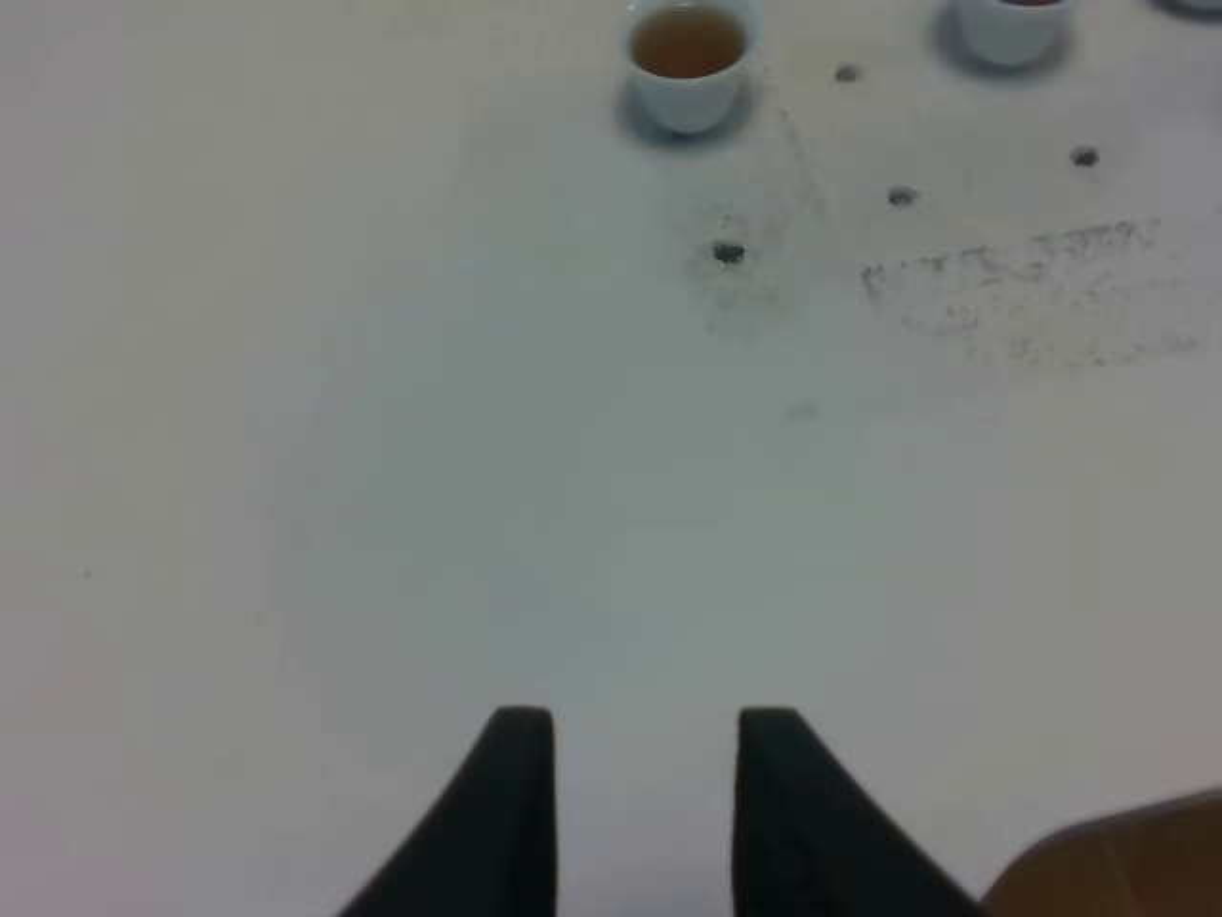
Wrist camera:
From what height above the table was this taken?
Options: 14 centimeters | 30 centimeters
30 centimeters

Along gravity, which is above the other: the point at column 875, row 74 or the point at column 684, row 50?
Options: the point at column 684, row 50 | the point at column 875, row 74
the point at column 684, row 50

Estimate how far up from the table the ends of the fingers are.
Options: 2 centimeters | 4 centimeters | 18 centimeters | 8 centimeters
18 centimeters

